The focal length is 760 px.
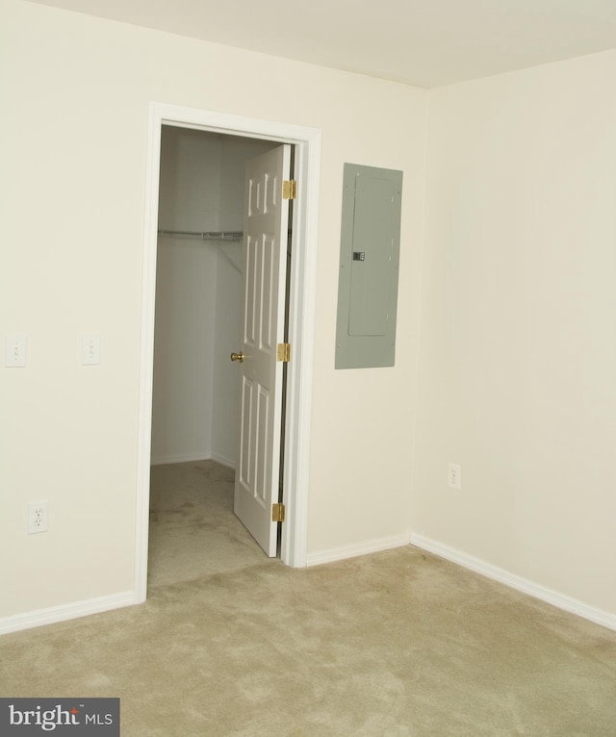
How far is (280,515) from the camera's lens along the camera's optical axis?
12.5 feet

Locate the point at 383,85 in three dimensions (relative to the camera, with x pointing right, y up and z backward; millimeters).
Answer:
(373, 1398, -3756)

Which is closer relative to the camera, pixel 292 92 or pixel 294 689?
pixel 294 689

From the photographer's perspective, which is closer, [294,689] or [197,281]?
[294,689]

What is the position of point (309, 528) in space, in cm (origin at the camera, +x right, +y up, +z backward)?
(1, -80, -379)

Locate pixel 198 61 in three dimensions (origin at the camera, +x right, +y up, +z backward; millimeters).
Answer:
(-461, 1297, -3211)

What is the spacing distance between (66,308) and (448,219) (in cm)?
195

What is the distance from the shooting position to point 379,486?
4.02m

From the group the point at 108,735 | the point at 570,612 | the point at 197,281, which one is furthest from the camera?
the point at 197,281

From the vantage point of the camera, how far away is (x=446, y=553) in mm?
3945

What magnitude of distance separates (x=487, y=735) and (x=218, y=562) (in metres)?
1.70

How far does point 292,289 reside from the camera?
370 centimetres

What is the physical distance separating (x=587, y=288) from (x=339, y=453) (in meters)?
1.43

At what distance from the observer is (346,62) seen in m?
3.46

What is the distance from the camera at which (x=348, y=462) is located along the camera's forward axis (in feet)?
12.8

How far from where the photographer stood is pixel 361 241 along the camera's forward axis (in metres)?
3.79

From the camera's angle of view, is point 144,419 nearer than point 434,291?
Yes

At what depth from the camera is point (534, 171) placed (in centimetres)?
345

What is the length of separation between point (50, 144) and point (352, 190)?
145 centimetres

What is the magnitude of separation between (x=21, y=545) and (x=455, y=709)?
68.5 inches

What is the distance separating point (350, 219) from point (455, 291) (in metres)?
0.64

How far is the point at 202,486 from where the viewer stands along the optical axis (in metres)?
5.05

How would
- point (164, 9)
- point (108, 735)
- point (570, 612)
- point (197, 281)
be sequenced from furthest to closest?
point (197, 281)
point (570, 612)
point (164, 9)
point (108, 735)
